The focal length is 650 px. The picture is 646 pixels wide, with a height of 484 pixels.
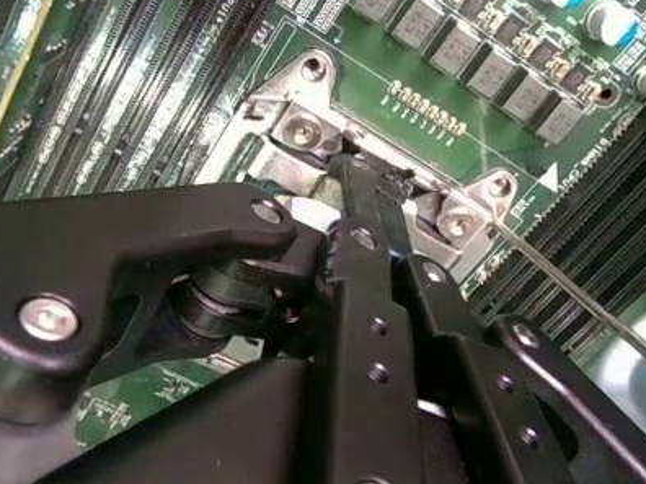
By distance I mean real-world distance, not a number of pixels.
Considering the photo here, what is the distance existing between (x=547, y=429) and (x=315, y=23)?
3.81 inches

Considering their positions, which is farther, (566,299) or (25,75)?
(566,299)

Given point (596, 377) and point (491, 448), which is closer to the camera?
point (491, 448)

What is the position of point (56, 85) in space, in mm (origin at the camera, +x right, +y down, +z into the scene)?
(-61, -36, 145)

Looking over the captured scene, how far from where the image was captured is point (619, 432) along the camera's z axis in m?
0.10

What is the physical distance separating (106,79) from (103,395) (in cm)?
10.2

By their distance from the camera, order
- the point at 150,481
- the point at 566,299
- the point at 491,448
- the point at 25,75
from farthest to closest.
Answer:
1. the point at 566,299
2. the point at 25,75
3. the point at 491,448
4. the point at 150,481

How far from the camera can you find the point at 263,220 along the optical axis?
109 millimetres

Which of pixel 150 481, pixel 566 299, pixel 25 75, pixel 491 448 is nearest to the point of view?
pixel 150 481

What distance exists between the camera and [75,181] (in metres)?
0.16

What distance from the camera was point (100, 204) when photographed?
0.09 metres

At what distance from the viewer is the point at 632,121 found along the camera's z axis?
15.6 centimetres

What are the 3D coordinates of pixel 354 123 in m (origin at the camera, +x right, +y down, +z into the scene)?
(0.008, -0.028, 0.154)

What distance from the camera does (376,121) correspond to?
155mm

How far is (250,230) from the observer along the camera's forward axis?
0.10 meters

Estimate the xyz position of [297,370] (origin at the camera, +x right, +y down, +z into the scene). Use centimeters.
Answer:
(-0.3, 1.7, 8.6)

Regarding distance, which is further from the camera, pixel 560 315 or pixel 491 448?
pixel 560 315

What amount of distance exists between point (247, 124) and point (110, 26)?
37 millimetres

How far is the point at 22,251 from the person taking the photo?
7.4cm

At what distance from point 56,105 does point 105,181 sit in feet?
0.07

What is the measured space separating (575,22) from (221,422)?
0.12 metres

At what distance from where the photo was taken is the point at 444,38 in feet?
0.45
